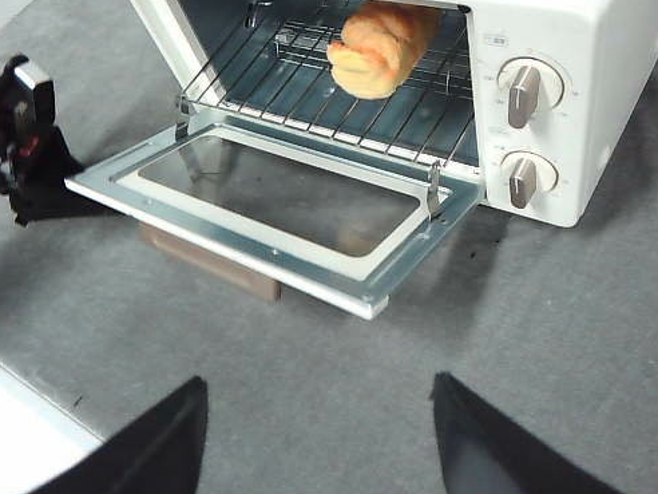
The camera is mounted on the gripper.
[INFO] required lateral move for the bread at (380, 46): right
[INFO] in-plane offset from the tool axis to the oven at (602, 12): right: 13.6 cm, up: 7.3 cm
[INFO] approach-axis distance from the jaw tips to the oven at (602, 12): 20.7 cm
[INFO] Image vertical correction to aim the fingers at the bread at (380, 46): up
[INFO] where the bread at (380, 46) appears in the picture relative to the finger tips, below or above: above
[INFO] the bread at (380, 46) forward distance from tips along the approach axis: 33.1 cm
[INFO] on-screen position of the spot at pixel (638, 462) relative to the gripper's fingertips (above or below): below
